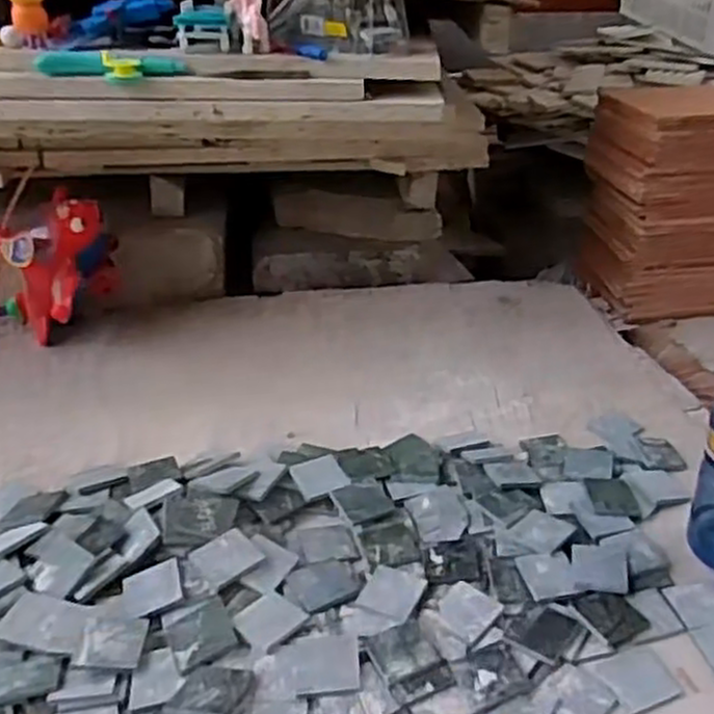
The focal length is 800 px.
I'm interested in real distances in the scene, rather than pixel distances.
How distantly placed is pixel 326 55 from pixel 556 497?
545 millimetres

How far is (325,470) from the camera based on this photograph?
83.7 cm

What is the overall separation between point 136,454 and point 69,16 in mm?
547

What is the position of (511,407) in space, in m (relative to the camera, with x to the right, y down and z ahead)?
(0.191, 0.062, 0.963)

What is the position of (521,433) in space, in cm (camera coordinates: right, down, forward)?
(19.1, 8.9, 90.9)

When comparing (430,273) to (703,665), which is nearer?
(703,665)

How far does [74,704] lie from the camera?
0.65 meters

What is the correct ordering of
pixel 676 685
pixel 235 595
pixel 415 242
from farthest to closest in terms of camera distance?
pixel 415 242 → pixel 235 595 → pixel 676 685

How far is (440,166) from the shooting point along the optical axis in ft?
3.93

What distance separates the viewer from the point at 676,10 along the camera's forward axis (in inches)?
57.48

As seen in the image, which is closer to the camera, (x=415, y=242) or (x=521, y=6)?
(x=521, y=6)

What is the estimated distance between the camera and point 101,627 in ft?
2.27

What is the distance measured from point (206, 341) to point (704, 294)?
0.74m

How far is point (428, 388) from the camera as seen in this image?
1.02 meters

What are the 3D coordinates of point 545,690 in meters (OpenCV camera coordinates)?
(0.147, 0.259, 0.608)

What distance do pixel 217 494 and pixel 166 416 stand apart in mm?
229

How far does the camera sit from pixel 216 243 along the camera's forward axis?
123.7 cm

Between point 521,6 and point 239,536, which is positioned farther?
point 521,6

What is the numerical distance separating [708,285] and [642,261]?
0.397 feet

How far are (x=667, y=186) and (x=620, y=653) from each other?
66.7 centimetres

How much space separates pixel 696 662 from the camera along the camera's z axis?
0.62m

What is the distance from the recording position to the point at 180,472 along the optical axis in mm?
885

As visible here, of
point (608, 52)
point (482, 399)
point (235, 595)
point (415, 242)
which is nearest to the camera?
point (235, 595)
